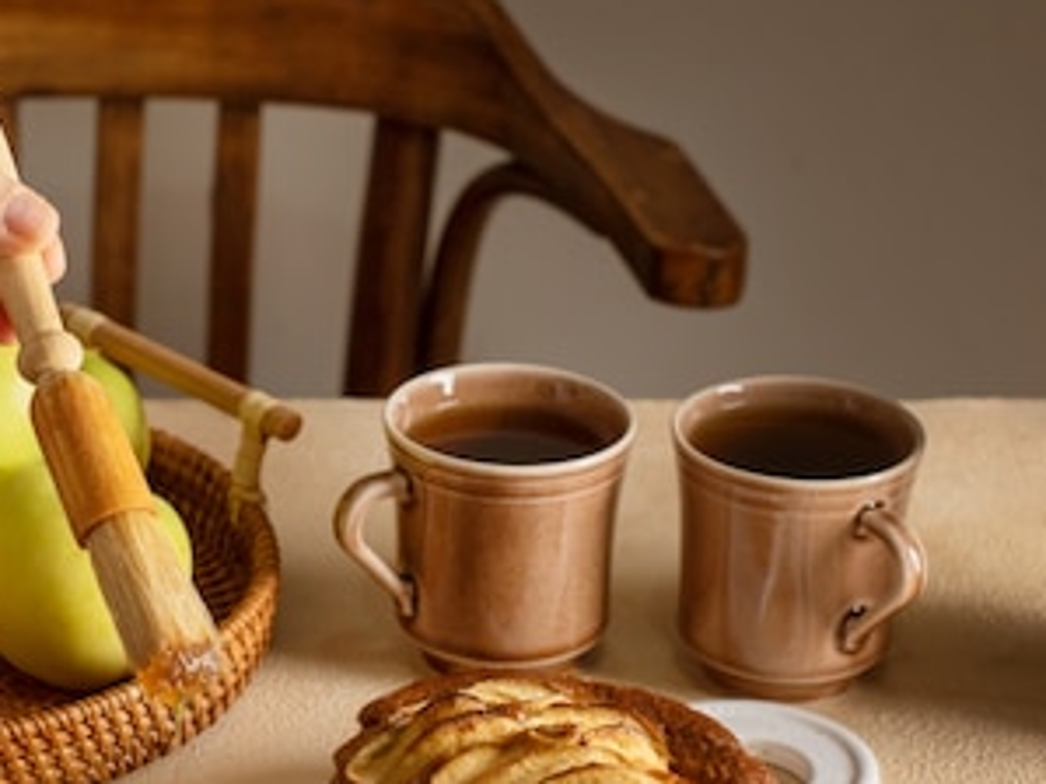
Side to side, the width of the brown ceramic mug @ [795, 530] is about 7cm.
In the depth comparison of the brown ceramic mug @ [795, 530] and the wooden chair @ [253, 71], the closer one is the brown ceramic mug.
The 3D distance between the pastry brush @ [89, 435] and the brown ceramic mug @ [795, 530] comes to 27cm.
